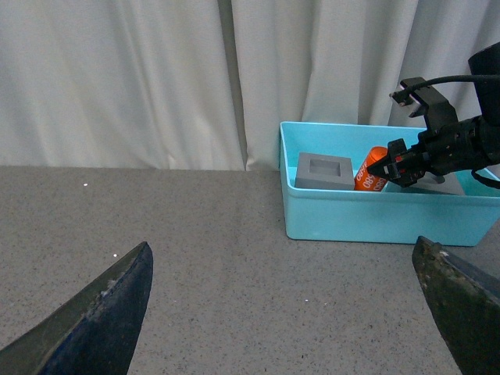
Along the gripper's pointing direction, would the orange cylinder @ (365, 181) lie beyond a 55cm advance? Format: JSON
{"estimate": false}
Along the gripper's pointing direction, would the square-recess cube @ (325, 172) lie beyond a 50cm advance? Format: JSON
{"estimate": false}
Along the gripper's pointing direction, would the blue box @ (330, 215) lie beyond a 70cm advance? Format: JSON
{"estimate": false}
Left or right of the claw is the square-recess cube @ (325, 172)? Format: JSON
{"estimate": "right"}
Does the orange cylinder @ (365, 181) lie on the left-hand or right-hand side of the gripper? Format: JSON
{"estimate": "right"}
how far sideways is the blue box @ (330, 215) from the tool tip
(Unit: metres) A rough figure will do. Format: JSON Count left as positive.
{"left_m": -0.11}
